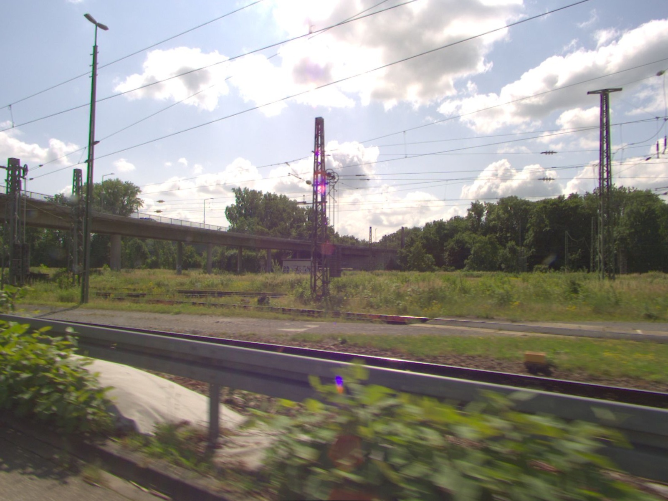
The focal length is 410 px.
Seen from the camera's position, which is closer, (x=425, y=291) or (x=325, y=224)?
(x=425, y=291)

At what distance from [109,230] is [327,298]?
193ft

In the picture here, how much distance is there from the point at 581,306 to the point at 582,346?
784cm

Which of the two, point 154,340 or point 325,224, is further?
point 325,224

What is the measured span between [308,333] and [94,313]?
870 centimetres

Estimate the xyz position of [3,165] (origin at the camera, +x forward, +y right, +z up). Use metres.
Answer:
(20.36, -16.66, 4.13)

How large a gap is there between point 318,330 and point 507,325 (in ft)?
19.2

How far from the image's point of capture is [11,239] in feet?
66.9

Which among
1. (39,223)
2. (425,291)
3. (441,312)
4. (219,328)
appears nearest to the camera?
(219,328)

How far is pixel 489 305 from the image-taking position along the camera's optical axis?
1487 cm

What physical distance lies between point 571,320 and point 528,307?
2383 mm

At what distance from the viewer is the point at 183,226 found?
68307mm

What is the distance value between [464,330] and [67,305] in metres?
15.6

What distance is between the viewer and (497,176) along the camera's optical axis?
23721mm

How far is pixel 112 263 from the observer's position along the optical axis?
5935cm

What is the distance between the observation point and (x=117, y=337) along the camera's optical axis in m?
9.90

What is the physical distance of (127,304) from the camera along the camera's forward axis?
16.0 m

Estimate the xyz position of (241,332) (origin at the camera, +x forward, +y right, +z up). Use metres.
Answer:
(10.22, -2.34, -1.99)

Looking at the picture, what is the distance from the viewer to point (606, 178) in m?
29.7

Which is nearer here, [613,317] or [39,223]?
[613,317]

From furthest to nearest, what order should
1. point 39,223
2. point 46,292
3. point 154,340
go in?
point 39,223 > point 46,292 > point 154,340

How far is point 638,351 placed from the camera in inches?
332

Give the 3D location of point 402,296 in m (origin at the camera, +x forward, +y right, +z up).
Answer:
(19.31, 3.19, -2.08)
